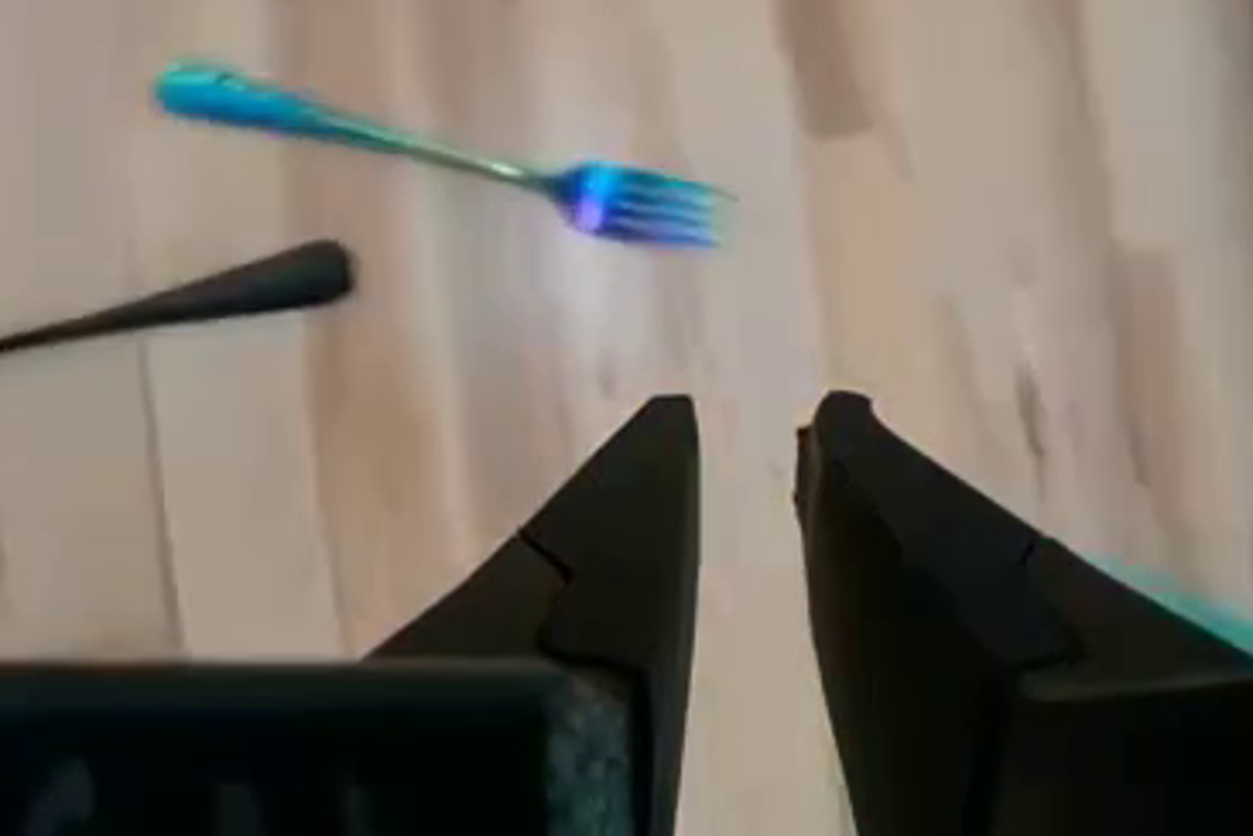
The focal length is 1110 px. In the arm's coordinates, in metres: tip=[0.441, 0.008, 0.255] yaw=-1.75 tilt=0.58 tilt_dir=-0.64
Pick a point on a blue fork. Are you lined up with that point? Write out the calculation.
Blue fork: pixel (433, 152)
Where the gripper would land: (449, 430)
Gap right in the image ~ -0.008 m
Gap up in the image ~ 0.088 m
Image right, in the arm's axes = (cos(yaw), sin(yaw)) = (cos(-1.75), sin(-1.75)) = (-0.178, -0.984)
Image up, in the arm's axes = (-sin(yaw), cos(yaw)) = (0.984, -0.178)
Move = gap right * image right + gap up * image up = -0.008 * (-0.178, -0.984) + 0.088 * (0.984, -0.178) = (0.088, -0.008) m
New position = tip + move = (0.441, 0.008) + (0.088, -0.008) = (0.529, 0.000) m
Length of the move = sqrt(0.088**2 + (-0.008)**2) = 0.088 m
Lined up (within 0.02 m)? 0.088 >= 0.02, so no
